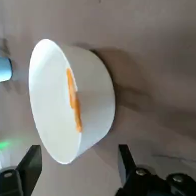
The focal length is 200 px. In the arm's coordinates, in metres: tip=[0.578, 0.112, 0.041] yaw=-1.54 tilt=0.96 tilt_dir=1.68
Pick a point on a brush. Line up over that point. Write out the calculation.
Brush: at (74, 99)
Going straight down, the gripper lands at: (82, 149)
Error right in the picture ≈ 0.007 m, after correcting for the viewing angle (in raw pixels, the point is left of the landing spot)
Error up in the picture ≈ 0.046 m
Picture right, in the arm's axes = (cos(yaw), sin(yaw)) = (cos(-1.54), sin(-1.54)) = (0.031, -1.000)
Picture up, in the arm's axes = (-sin(yaw), cos(yaw)) = (1.000, 0.031)
Move = error right × picture right + error up × picture up = 0.007 × (0.031, -1.000) + 0.046 × (1.000, 0.031) = (0.046, -0.006) m
Goal = tip + move = (0.578, 0.112) + (0.046, -0.006) = (0.624, 0.106) m
Length of the move = √(0.046² + (-0.006)²) = 0.046 m
Already lined up (within 0.02 m)? 0.046 ≥ 0.02, so no
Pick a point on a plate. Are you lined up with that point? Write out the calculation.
Plate: at (48, 106)
Going straight down, the gripper lands at: (82, 149)
Error right in the picture ≈ -0.091 m
Error up in the picture ≈ 0.012 m
Picture right, in the arm's axes = (cos(yaw), sin(yaw)) = (cos(-1.54), sin(-1.54)) = (0.031, -1.000)
Picture up, in the arm's axes = (-sin(yaw), cos(yaw)) = (1.000, 0.031)
Move = error right × picture right + error up × picture up = -0.091 × (0.031, -1.000) + 0.012 × (1.000, 0.031) = (0.009, 0.091) m
Goal = tip + move = (0.578, 0.112) + (0.009, 0.091) = (0.587, 0.203) m
Length of the move = √(0.009² + 0.091²) = 0.091 m
Lined up (within 0.02 m)? 0.091 ≥ 0.02, so no
